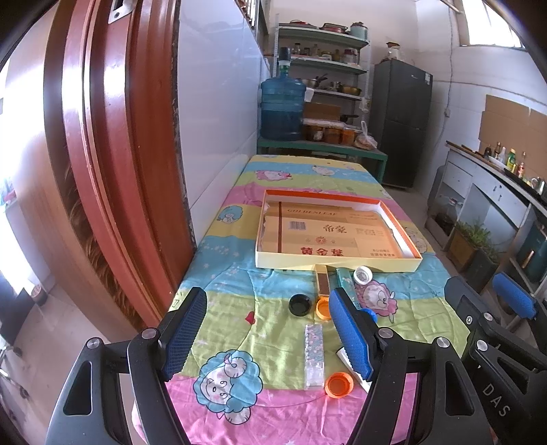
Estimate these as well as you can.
(1) distance camera the spot at pixel <371, 170>
[m] Round it.
Solution: 2.22 meters.
(2) what depth is the spot at pixel <201, 163> at
[m] Round it.
Solution: 0.35 meters.
(3) Seen from the camera, which is farther off, the spot at pixel <350, 140> or the spot at pixel <244, 312>?
Solution: The spot at pixel <350, 140>.
(4) Work out how far the spot at pixel <371, 170> is from the spot at pixel <130, 102>. [m] Round it.
Solution: 2.55 meters.
(5) Need the farther of the spot at pixel <268, 330> and the spot at pixel <239, 282> from the camera.
Solution: The spot at pixel <239, 282>.
